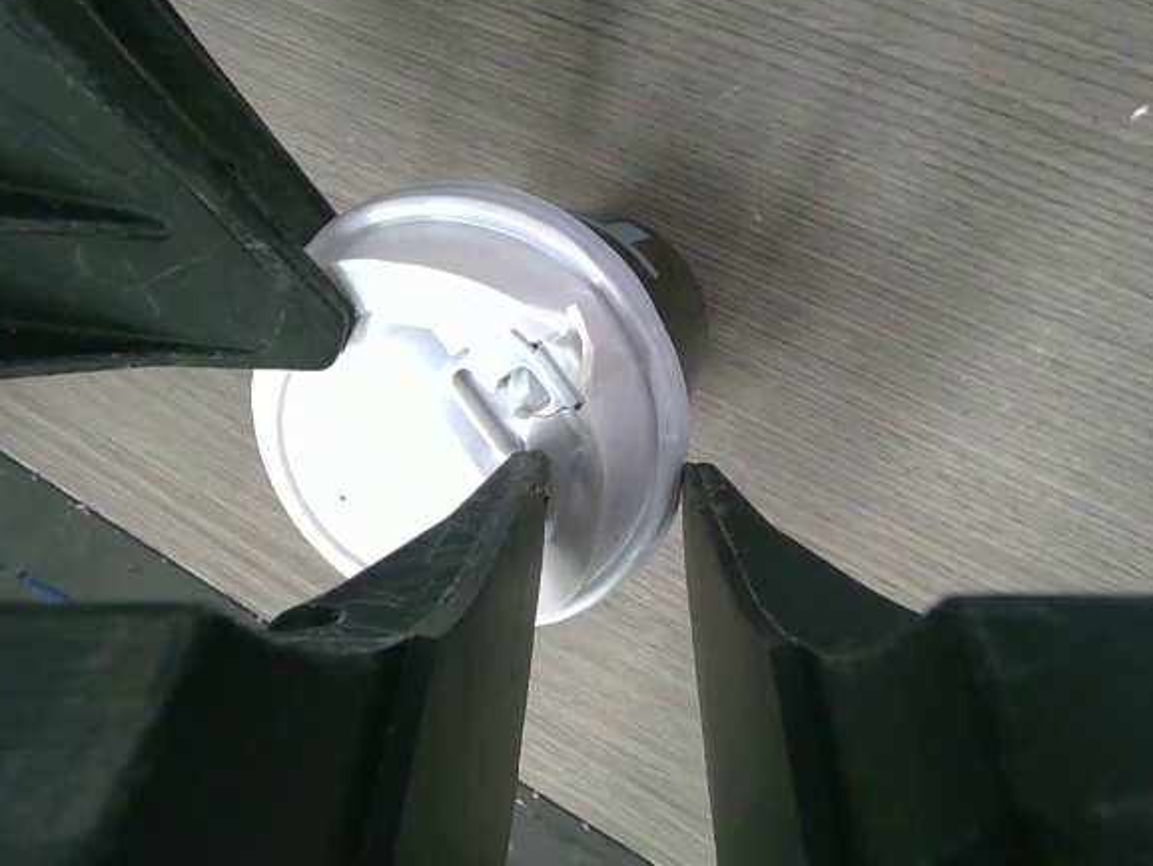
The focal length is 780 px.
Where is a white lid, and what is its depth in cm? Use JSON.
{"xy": [509, 336], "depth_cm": 13.4}
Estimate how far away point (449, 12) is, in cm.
22.7
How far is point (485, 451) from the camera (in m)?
0.14
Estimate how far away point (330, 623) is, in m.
0.07
